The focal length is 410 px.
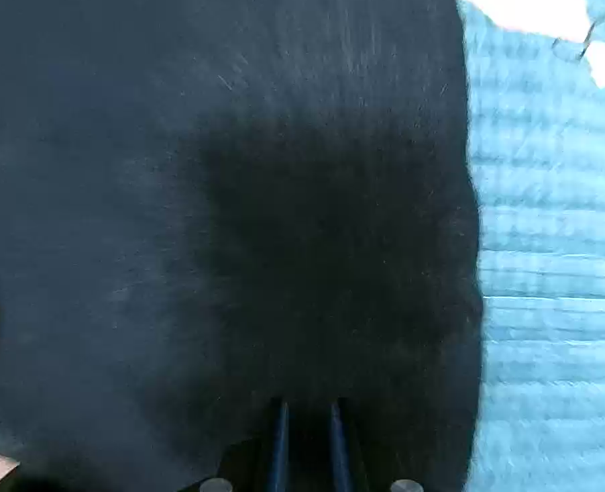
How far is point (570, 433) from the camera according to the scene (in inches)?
6.16

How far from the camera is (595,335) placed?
0.16 m

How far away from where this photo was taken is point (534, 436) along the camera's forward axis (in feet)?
0.52

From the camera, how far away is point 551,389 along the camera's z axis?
6.30 inches
